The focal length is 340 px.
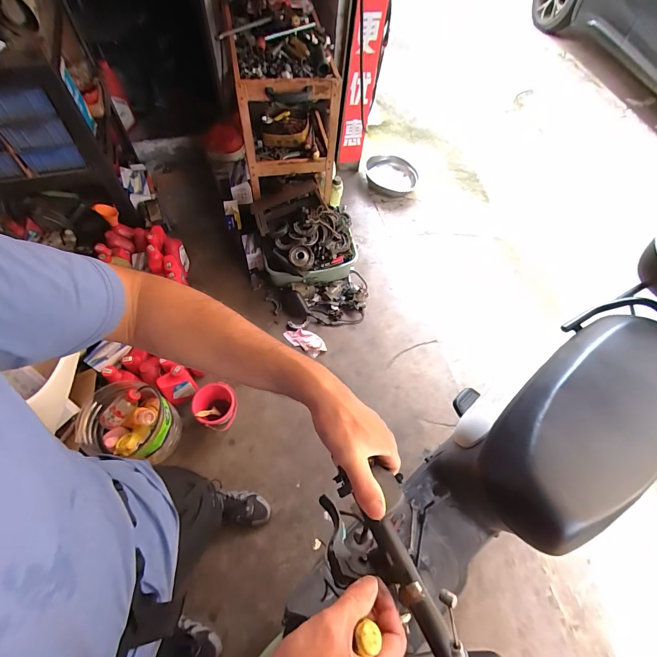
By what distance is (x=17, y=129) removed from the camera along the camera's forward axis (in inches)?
46.49

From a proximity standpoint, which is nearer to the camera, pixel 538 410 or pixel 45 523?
pixel 45 523

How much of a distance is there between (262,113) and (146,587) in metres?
1.66

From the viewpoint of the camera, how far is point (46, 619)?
226 millimetres

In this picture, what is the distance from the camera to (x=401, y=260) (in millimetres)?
2004

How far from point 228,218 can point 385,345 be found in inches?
38.38

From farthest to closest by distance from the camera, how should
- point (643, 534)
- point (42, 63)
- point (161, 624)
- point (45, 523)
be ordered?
point (643, 534) > point (42, 63) > point (161, 624) > point (45, 523)

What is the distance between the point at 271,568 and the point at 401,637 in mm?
1100

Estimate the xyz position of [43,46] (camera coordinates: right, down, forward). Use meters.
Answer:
(-0.868, -0.859, 1.048)

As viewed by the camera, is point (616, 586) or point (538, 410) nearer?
point (538, 410)

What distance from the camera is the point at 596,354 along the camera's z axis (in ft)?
2.83

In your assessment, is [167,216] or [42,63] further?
[167,216]

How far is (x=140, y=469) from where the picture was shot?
18.86 inches

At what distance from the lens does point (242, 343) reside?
1.177 ft

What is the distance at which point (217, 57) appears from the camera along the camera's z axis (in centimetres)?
169.7

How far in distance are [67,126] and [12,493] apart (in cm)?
147.6

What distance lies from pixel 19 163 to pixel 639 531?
2.95 m

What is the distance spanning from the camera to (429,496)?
1028 mm

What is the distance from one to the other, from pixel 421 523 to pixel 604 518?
476mm

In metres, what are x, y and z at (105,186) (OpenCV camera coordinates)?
(-0.933, -0.594, 1.440)

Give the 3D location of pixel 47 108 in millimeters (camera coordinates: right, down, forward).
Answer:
(-930, -731, 1142)

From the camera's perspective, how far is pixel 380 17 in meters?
1.56

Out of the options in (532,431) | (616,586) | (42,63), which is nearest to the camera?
(532,431)
